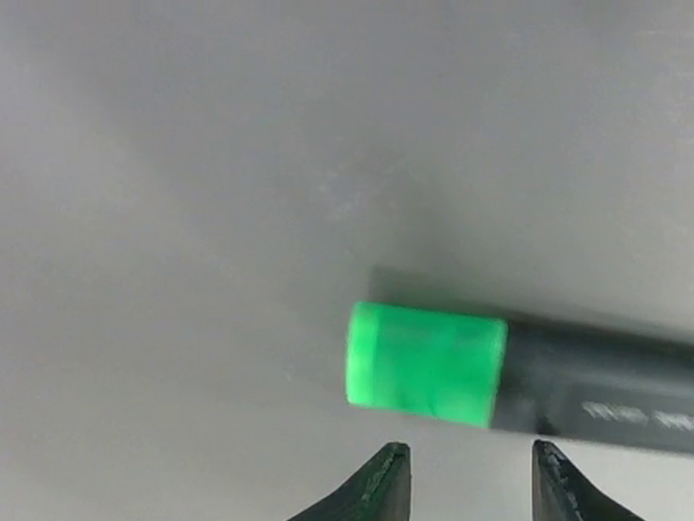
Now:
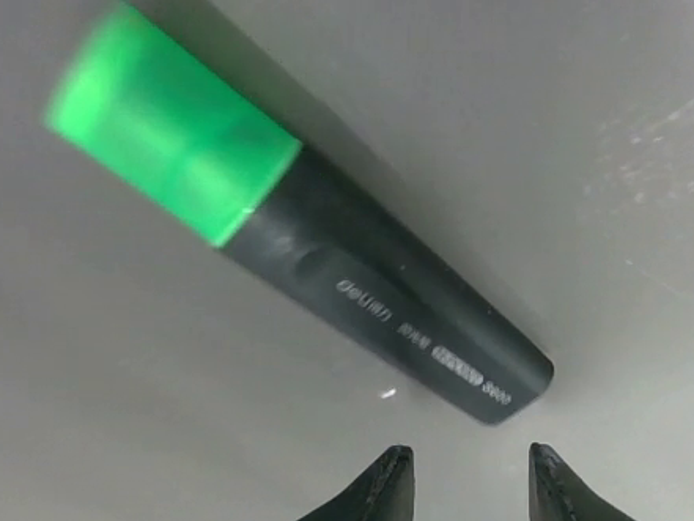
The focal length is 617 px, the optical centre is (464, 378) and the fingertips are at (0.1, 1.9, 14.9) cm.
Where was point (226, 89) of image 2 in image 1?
[435, 314]
